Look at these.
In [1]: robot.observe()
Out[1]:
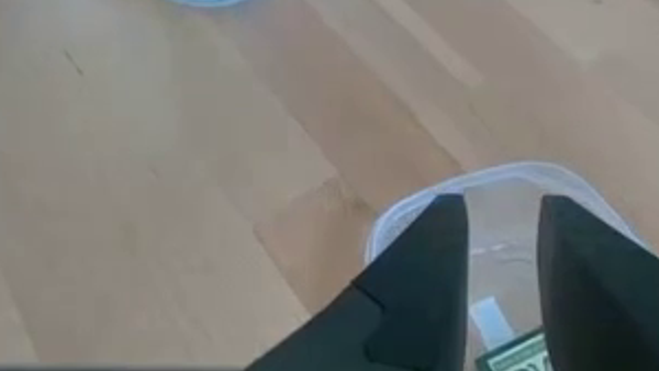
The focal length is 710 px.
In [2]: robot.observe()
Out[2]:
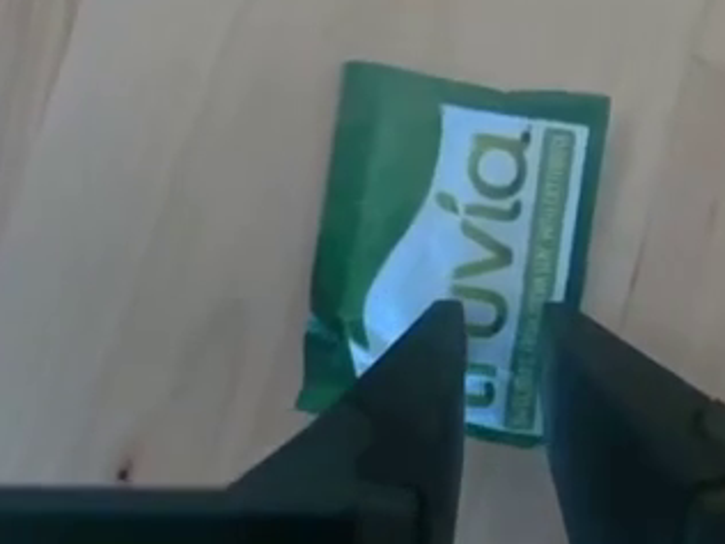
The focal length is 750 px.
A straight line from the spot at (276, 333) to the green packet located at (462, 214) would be 32 mm long.
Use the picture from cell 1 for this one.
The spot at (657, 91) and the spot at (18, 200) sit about 315 mm from each other.
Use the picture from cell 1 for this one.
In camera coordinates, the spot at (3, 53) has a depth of 404 mm.
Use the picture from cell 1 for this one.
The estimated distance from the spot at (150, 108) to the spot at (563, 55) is 218 mm.
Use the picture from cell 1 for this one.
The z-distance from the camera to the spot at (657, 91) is 351 mm.
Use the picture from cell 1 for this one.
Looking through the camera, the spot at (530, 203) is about 315 mm away.
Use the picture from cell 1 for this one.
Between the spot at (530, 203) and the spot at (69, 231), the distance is 204 mm.
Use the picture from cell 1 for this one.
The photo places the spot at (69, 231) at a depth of 333 mm.
